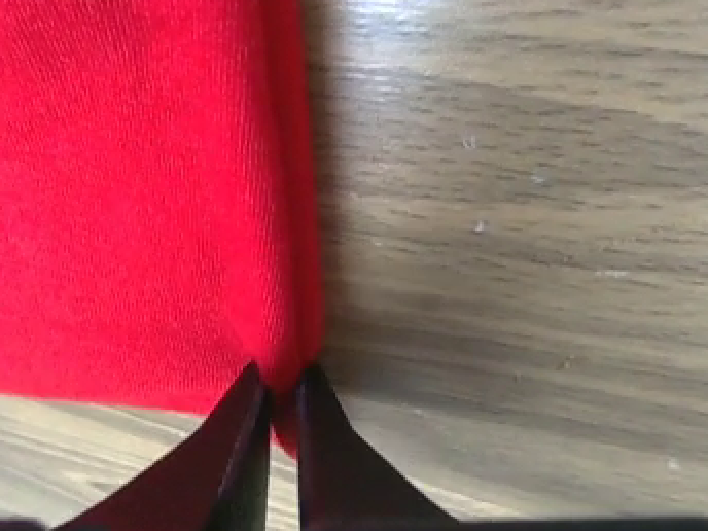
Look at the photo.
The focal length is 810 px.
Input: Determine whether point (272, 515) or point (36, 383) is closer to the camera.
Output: Point (272, 515).
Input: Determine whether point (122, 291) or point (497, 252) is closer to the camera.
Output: Point (497, 252).
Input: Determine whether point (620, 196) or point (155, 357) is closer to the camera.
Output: Point (620, 196).
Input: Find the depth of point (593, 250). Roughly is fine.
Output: 11 centimetres.
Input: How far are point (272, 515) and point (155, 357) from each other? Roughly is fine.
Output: 6 centimetres.
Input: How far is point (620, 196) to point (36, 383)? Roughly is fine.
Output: 13 centimetres.
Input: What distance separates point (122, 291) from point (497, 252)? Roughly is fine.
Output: 7 centimetres.
